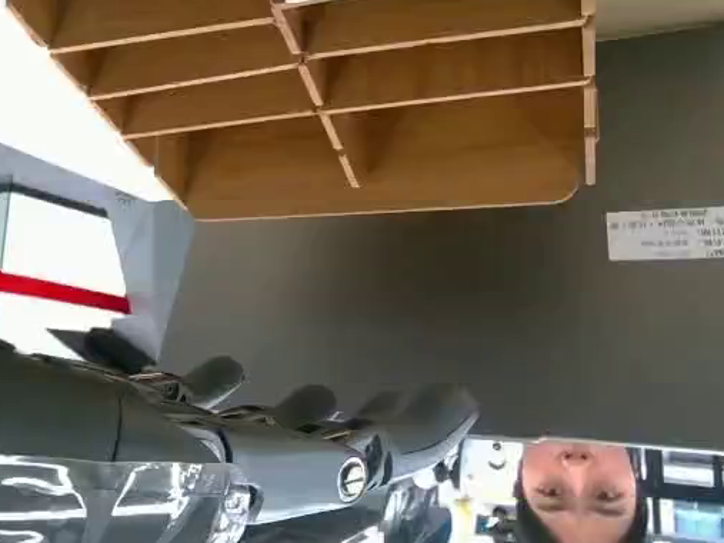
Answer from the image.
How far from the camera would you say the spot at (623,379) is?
Estimated at 30.5 cm.
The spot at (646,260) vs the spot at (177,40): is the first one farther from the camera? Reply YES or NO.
YES
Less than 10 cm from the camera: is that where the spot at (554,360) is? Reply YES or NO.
NO
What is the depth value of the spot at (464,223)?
That's 36.7 cm.
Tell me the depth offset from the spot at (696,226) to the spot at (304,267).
The spot at (304,267) sits 5.7 cm further back.
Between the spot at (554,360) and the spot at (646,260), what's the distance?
Looks like 7.1 cm.
